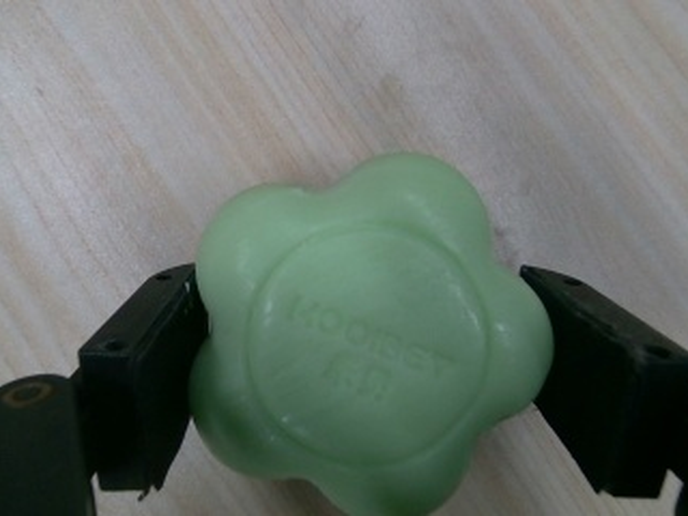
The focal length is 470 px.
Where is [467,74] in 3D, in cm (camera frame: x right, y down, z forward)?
(2.8, -4.2, 10.9)

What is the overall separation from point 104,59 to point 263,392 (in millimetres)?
86

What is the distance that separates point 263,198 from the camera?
0.069 m

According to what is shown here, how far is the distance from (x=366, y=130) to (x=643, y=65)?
6.7 cm

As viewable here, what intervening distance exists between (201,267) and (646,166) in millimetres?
106

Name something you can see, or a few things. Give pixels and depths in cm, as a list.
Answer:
- green flower-shaped soap (364, 345): 6.4 cm

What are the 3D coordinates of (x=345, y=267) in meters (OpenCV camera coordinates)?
(0.000, 0.001, 0.062)

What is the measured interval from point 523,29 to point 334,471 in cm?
10.3

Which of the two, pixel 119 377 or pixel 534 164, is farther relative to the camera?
pixel 534 164

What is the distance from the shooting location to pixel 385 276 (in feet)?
0.205

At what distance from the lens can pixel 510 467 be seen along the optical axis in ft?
0.380

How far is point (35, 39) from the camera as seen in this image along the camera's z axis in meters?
0.100

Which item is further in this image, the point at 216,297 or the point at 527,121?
the point at 527,121

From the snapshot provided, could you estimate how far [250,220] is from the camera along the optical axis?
0.067 metres

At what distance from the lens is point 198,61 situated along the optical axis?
10.4 cm

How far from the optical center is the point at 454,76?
0.109 metres

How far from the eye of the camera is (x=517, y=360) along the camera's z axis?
6.7cm
